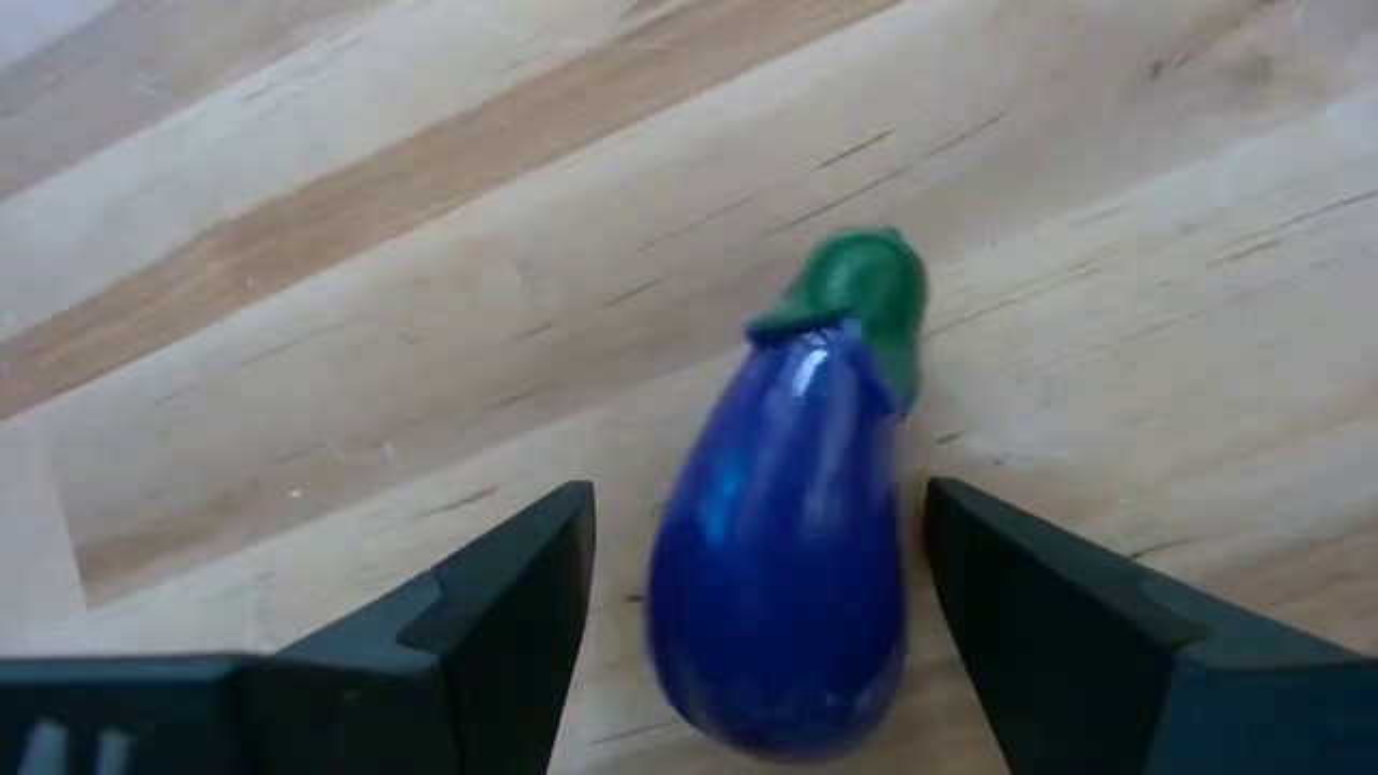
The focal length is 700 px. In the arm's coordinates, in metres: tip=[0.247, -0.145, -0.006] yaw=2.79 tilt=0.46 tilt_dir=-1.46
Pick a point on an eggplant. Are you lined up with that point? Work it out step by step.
Eggplant: pixel (786, 547)
Spot straight below the gripper: (768, 509)
Error right in the picture ≈ 0.006 m
Error up in the picture ≈ -0.001 m
Picture right, in the arm's axes = (cos(yaw), sin(yaw)) = (cos(2.79), sin(2.79)) = (-0.939, 0.344)
Picture up, in the arm's axes = (-sin(yaw), cos(yaw)) = (-0.344, -0.939)
Move = error right * picture right + error up * picture up = 0.006 * (-0.939, 0.344) + (-0.001) * (-0.344, -0.939) = (-0.005, 0.003) m
Goal = tip + move = (0.247, -0.145) + (-0.005, 0.003) = (0.242, -0.142) m
Length of the move = sqrt((-0.005)^2 + 0.003^2) = 0.006 m
Lined up (within 0.02 m)? 0.006 < 0.02, so yes
